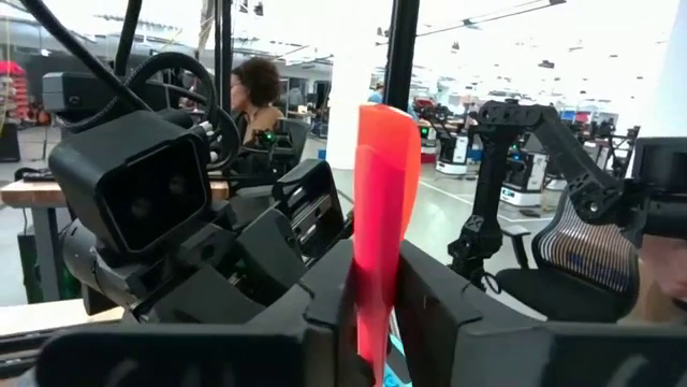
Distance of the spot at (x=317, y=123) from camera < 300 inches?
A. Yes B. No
A. Yes
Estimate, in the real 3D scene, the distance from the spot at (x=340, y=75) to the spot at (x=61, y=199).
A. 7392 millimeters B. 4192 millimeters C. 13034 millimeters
B. 4192 millimeters
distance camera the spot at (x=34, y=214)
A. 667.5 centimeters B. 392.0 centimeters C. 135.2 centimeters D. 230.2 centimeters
C. 135.2 centimeters
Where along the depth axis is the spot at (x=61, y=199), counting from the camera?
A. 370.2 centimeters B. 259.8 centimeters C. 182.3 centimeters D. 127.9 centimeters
D. 127.9 centimeters
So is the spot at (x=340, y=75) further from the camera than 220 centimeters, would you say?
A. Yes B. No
A. Yes
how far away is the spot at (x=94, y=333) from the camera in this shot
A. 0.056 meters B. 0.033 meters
B. 0.033 meters
